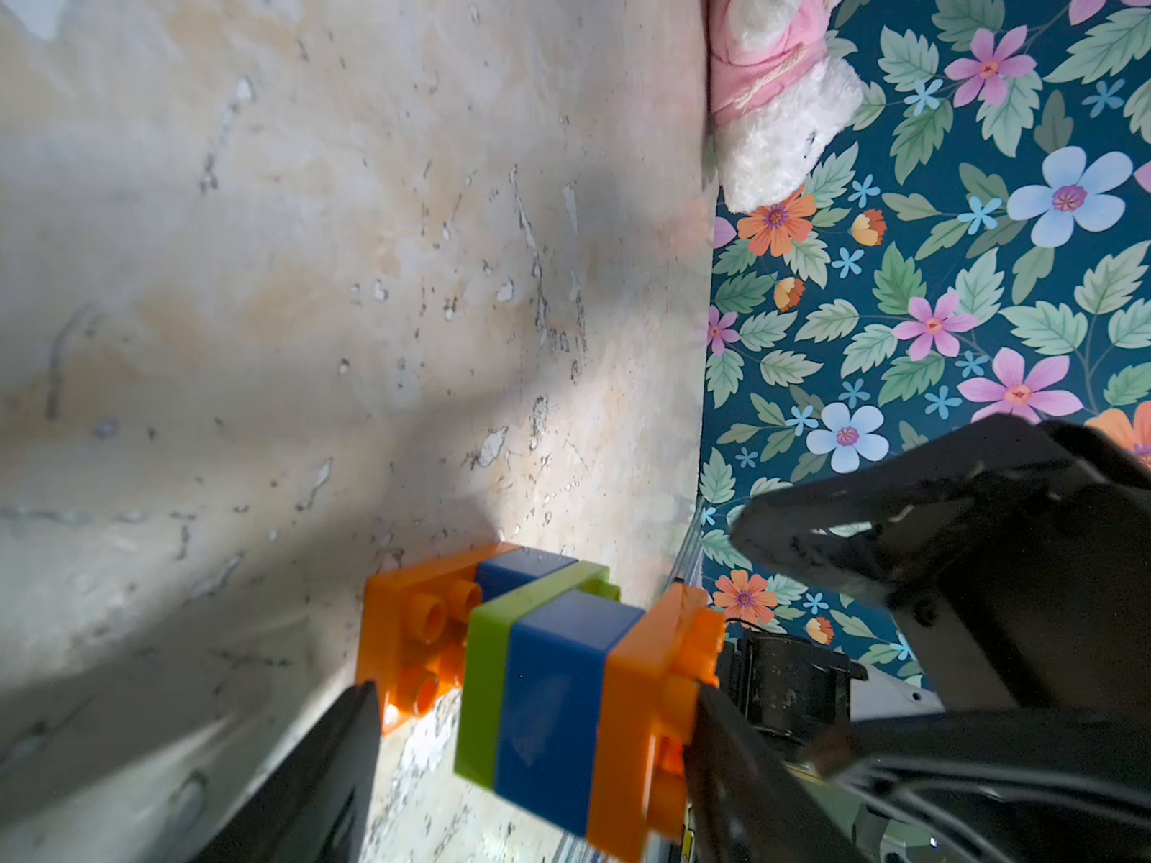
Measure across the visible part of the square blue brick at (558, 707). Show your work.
Real size ≈ 1.8 cm
Endpoints: (504, 694), (598, 718)
Size in the image = sqrt((598 - 504)^2 + (718 - 694)^2) = 97 px
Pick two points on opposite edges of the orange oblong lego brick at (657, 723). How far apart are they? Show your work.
Real size ≈ 1.6 cm
Endpoints: (601, 711), (692, 732)
Size in the image = sqrt((692 - 601)^2 + (732 - 711)^2) = 93 px
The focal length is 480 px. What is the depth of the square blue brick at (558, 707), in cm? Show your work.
Distance from the camera = focal length * real size / size in the image = 480 * 1.8 / 97 = 8.9 cm
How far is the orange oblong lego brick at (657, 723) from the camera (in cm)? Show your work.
Distance from the camera = focal length * real size / size in the image = 480 * 1.6 / 93 = 8.3 cm
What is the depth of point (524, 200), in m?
0.159
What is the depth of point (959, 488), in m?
0.110
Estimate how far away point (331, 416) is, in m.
0.097
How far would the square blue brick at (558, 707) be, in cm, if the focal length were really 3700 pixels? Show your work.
Distance from the camera = focal length * real size / size in the image = 3700 * 1.8 / 97 = 68.7 cm
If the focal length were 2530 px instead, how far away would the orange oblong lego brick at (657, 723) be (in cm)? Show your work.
Distance from the camera = focal length * real size / size in the image = 2530 * 1.6 / 93 = 43.5 cm
